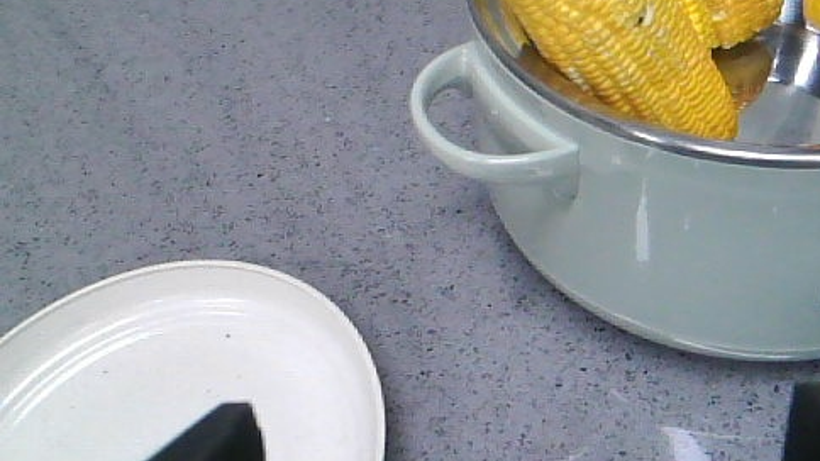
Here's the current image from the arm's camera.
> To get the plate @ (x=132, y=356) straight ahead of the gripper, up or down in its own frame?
down
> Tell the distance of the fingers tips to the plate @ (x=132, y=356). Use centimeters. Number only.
31.4
